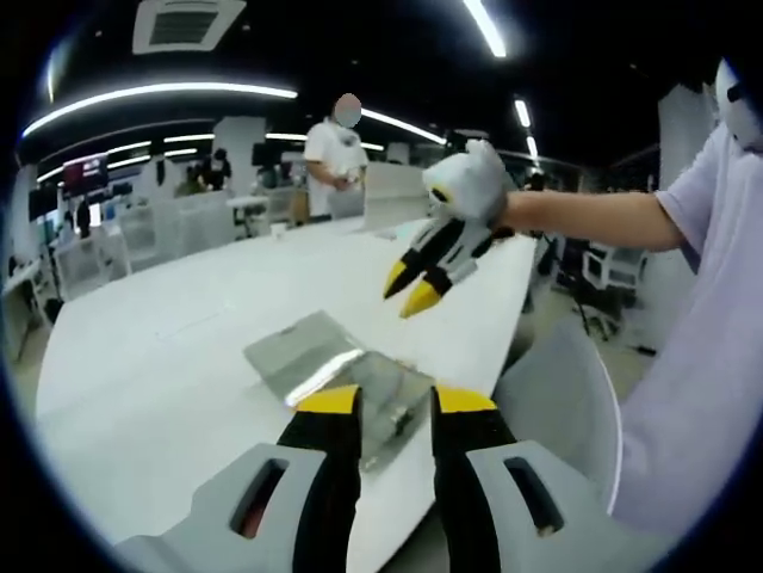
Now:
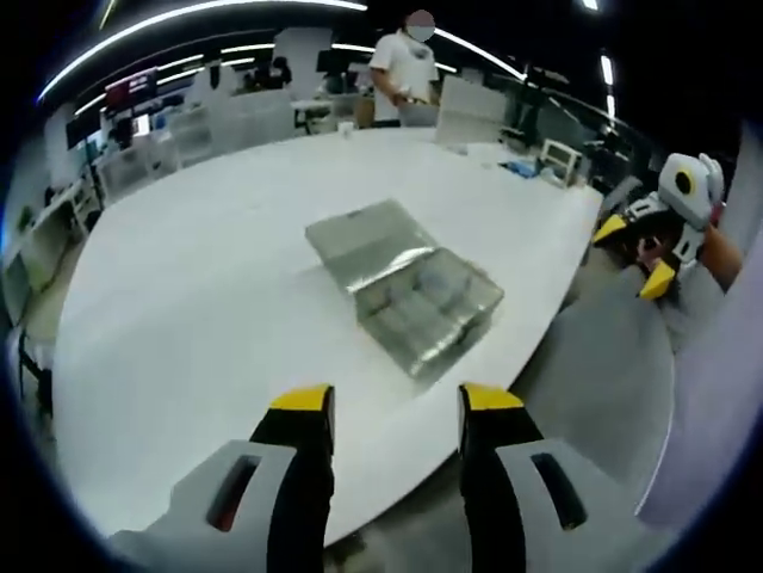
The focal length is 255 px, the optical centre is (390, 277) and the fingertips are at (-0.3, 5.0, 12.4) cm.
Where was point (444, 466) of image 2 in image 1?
[413, 535]
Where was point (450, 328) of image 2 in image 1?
[389, 421]
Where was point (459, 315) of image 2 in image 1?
[397, 408]
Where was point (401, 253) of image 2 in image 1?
[334, 360]
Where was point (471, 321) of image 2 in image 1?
[407, 413]
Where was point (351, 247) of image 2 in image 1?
[287, 362]
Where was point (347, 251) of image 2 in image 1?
[284, 365]
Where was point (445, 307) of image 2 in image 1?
[382, 403]
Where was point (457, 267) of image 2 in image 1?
[388, 367]
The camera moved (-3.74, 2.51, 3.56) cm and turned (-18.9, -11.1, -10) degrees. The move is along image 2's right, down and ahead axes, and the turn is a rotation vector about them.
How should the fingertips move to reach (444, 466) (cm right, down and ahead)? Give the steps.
Same point in image 1: (413, 535)
Lens distortion: too large to triangulate
Depth ≈ 20.4 cm
Right of the camera ≈ 5.5 cm
Down from the camera ≈ 19.3 cm
Offset = (right, down, depth) - fingertips = (5.5, 19.3, 20.4) - (-0.3, 5.0, 12.4) = (5.8, 14.3, 8.0) cm
Would the fingertips close on that exact spot? no
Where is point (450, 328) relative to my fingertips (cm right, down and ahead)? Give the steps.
Same point in image 1: (389, 421)
Lens distortion: too large to triangulate
Depth ≈ 28.1 cm
Right of the camera ≈ 6.7 cm
Down from the camera ≈ 5.8 cm
Offset = (right, down, depth) - fingertips = (6.7, 5.8, 28.1) - (-0.3, 5.0, 12.4) = (7.0, 0.8, 15.7) cm
Would the fingertips close on that exact spot? no
